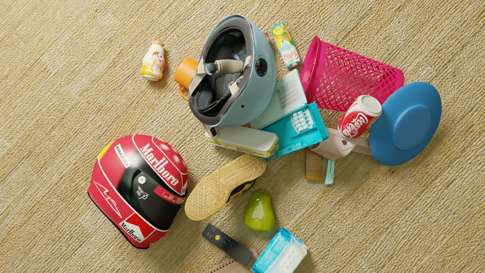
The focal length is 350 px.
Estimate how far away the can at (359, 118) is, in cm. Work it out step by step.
Endpoints: (376, 98), (341, 135)
True size ≈ 11.9 cm
Size in the image = sqrt((376 - 341)^2 + (135 - 98)^2) = 51 px
Depth = focal length * true size / size in the image = 350 * 11.9 / 51 = 81.7 cm
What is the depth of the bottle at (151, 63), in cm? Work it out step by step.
Endpoints: (158, 41), (149, 80)
True size ≈ 11.4 cm
Size in the image = sqrt((158 - 149)^2 + (80 - 41)^2) = 40 px
Depth = focal length * true size / size in the image = 350 * 11.4 / 40 = 99.8 cm
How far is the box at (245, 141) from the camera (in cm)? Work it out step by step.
Endpoints: (205, 132), (278, 147)
True size ≈ 19.5 cm
Size in the image = sqrt((278 - 205)^2 + (147 - 132)^2) = 75 px
Depth = focal length * true size / size in the image = 350 * 19.5 / 75 = 91.0 cm
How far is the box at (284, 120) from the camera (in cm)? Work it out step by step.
Endpoints: (285, 74), (317, 143)
True size ≈ 19.0 cm
Size in the image = sqrt((317 - 285)^2 + (143 - 74)^2) = 76 px
Depth = focal length * true size / size in the image = 350 * 19.0 / 76 = 87.5 cm
